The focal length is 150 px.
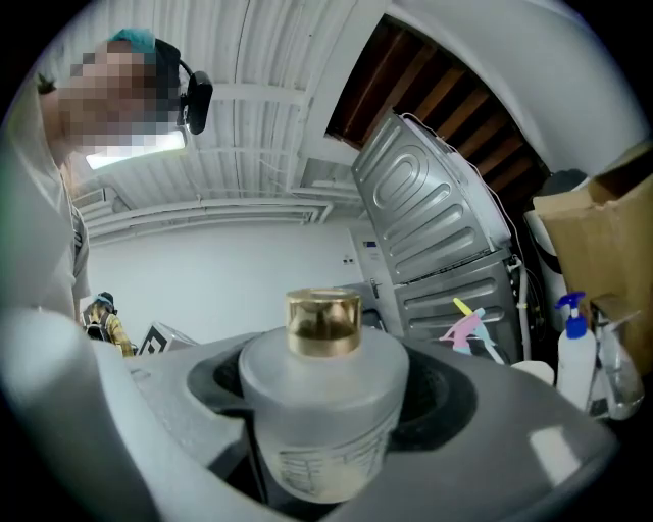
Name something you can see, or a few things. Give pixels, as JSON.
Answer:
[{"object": "bottle", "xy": [324, 408]}]

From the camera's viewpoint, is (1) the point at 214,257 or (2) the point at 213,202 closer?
(2) the point at 213,202

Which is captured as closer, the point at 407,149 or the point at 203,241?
the point at 407,149

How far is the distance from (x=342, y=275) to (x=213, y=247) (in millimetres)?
1906

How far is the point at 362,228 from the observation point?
2903 mm

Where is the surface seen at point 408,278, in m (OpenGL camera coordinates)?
(0.377, -0.085, -0.667)

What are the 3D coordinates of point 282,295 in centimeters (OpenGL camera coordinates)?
(-59.1, -45.1, -193.3)

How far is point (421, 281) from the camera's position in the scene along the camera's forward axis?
604 mm

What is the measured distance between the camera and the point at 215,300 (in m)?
1.610

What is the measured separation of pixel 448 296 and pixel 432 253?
0.180 meters

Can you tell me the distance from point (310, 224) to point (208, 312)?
76.41 inches

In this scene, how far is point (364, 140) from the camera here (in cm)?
137.4

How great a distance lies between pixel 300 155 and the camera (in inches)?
57.01

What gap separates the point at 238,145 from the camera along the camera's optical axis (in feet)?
4.321

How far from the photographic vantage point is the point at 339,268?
2.383m

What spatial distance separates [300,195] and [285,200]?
0.842 ft

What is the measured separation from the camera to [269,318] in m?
1.766

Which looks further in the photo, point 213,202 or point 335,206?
point 335,206
